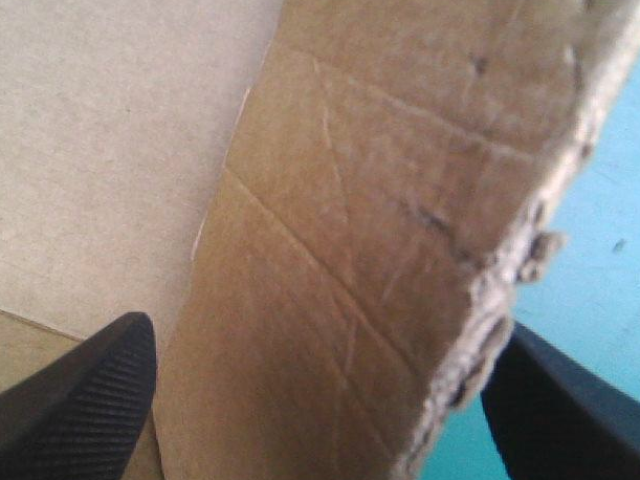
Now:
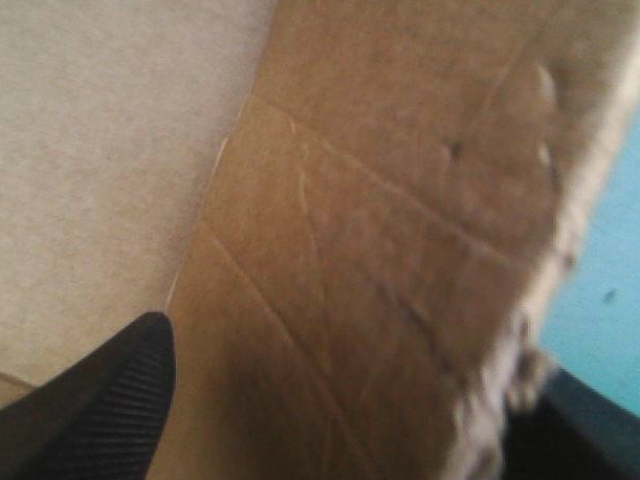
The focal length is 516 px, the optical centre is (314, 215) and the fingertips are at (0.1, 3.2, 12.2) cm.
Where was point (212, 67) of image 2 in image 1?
[228, 16]
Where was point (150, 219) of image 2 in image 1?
[171, 170]
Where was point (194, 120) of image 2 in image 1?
[211, 71]
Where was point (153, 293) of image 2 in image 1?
[176, 243]
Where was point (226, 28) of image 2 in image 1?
out of view
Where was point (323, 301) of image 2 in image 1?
[346, 224]
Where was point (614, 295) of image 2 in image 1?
[623, 244]
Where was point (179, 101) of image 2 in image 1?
[196, 52]
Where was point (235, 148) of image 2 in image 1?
[258, 95]
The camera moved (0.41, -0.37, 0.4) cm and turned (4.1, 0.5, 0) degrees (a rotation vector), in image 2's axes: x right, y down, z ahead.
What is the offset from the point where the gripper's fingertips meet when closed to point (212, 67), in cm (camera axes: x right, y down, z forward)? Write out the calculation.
Match in image 1: (228, 16)
Lens distortion: small, but the parallax is too slight for a reliable depth
Estimated depth ≈ 15.9 cm
Right of the camera = (x - centre x) · depth / focal length = (212 - 314) · 15.9 / 516 = -3.1 cm
Down from the camera = (y - centre y) · depth / focal length = (67 - 215) · 15.9 / 516 = -4.6 cm
Offset = (right, down, depth) - fingertips = (-3.1, -4.6, 15.9) - (0.1, 3.2, 12.2) = (-3.2, -7.8, 3.7) cm
Between the fingers? no
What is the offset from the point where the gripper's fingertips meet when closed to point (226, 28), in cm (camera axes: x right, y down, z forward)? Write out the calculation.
Match in image 1: out of view, so can't triangulate
Estimated depth ≈ 15.6 cm
Right of the camera = (x - centre x) · depth / focal length = (226 - 314) · 15.6 / 516 = -2.7 cm
Down from the camera = (y - centre y) · depth / focal length = (28 - 215) · 15.6 / 516 = -5.7 cm
Offset = (right, down, depth) - fingertips = (-2.7, -5.7, 15.6) - (0.1, 3.2, 12.2) = (-2.8, -8.9, 3.4) cm
Between the fingers? no
